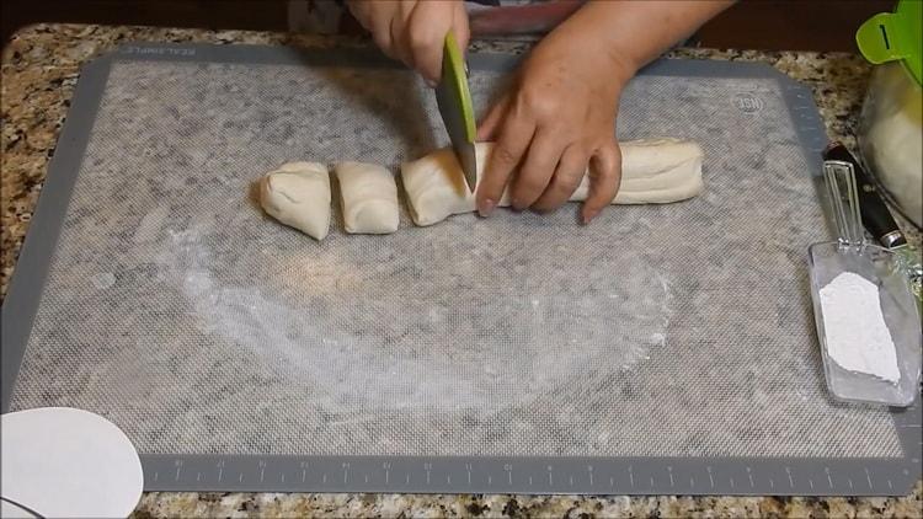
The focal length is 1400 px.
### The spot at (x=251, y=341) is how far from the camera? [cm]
90.5 cm

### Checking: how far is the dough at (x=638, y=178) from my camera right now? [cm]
98.0 cm

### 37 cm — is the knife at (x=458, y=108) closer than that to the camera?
Nope

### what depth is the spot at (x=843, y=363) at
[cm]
90.1 cm

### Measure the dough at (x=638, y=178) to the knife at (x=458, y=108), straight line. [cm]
15.2 cm

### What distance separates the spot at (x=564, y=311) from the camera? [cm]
93.0 cm

